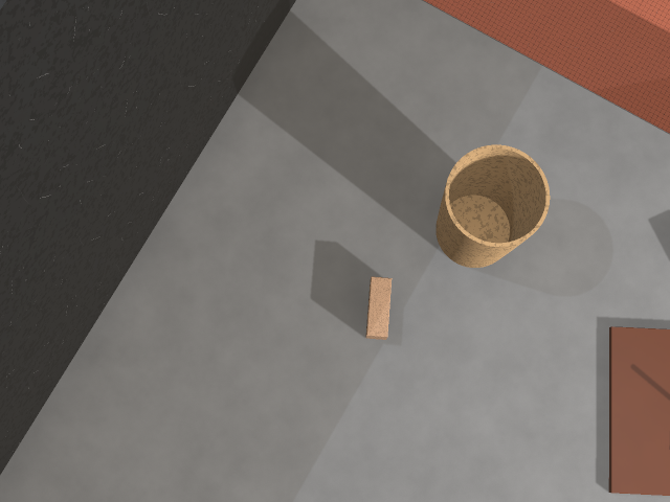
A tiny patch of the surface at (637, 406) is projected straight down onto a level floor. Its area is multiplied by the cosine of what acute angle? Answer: 0 deg
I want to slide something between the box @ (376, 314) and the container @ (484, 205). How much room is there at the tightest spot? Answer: 7.0 cm
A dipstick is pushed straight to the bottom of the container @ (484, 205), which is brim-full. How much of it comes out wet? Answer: 17.6 cm
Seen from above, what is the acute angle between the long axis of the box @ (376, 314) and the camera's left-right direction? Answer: 85 deg
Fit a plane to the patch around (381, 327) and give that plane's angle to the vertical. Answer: 90 deg
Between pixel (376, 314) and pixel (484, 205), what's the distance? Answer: 18.8 cm
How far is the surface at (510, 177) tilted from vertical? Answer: 2 deg
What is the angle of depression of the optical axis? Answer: 80 deg
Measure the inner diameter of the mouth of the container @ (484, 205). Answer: 9.7 cm
